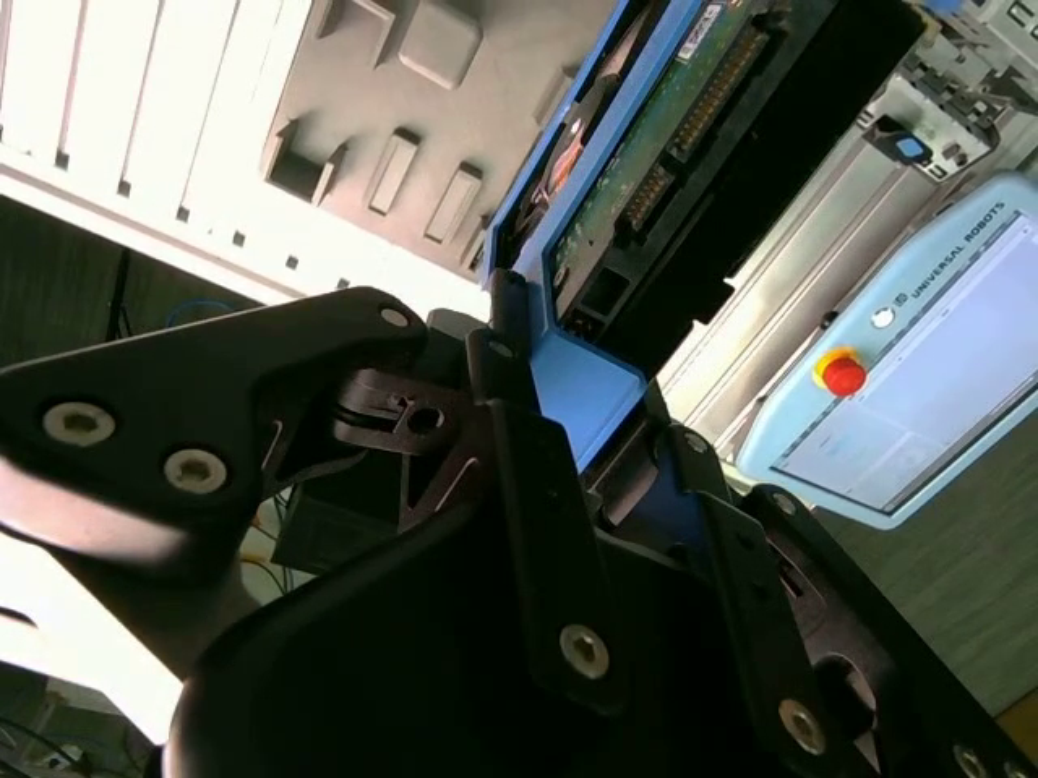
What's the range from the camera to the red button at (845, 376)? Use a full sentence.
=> From the lens, the red button at (845, 376) is about 47.8 cm away.
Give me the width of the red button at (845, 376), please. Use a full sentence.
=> To fit around the red button at (845, 376), the fingers should spread 2.8 cm.
